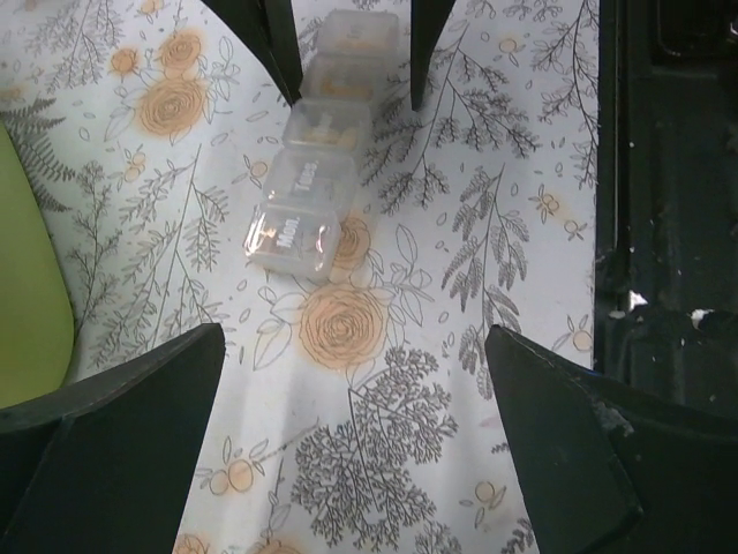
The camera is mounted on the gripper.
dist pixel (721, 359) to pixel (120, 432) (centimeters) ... 21.1
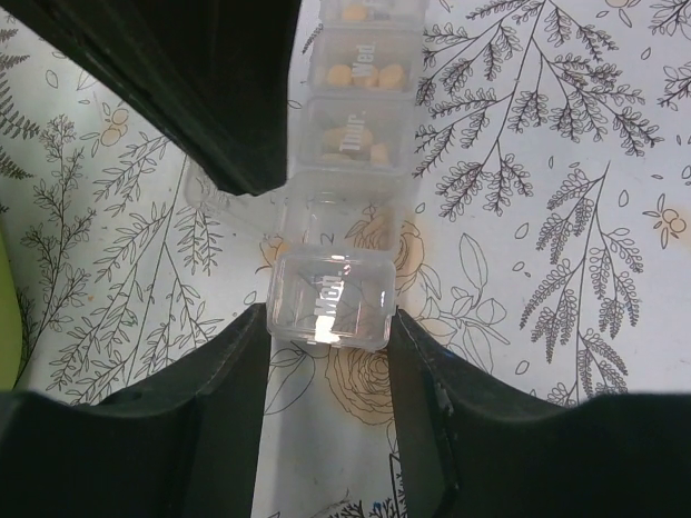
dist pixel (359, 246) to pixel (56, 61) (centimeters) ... 17.6
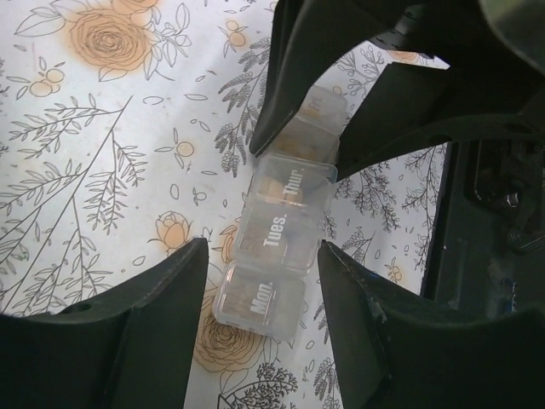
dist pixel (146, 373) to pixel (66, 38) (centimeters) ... 18.4
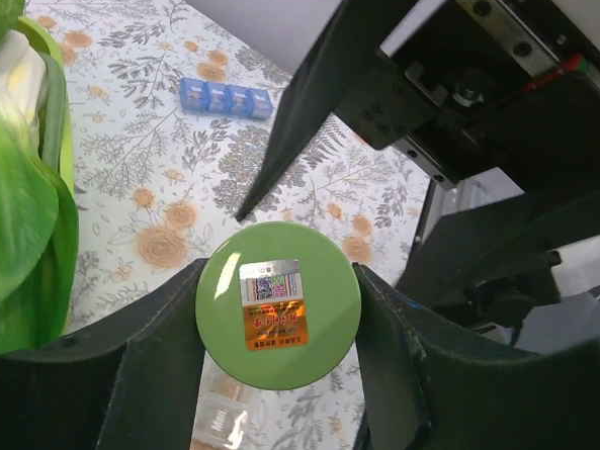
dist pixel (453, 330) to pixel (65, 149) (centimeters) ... 28.7
